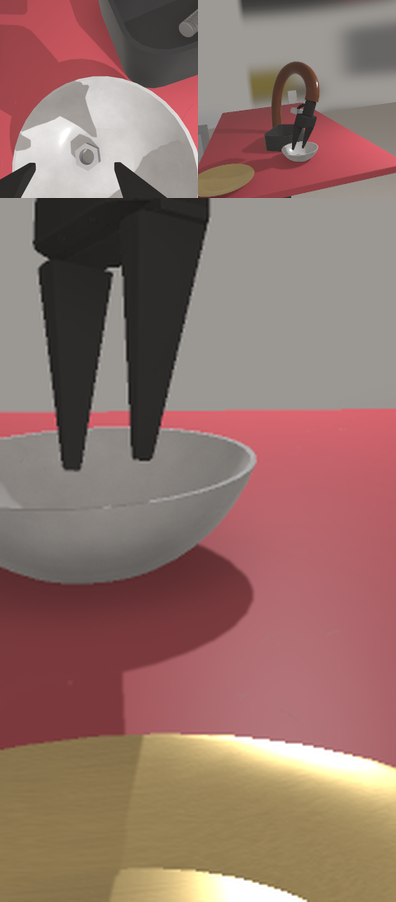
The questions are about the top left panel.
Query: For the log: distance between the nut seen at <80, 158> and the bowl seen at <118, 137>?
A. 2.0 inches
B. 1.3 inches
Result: A.
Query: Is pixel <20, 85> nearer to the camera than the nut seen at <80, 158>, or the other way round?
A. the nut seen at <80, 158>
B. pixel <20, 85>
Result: A.
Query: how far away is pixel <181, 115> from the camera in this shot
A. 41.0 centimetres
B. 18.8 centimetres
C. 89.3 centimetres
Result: B.
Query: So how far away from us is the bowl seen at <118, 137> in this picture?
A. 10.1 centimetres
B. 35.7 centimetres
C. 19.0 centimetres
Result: C.
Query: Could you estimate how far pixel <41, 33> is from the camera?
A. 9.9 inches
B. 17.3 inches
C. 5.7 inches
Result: A.
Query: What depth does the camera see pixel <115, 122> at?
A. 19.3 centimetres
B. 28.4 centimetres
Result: A.
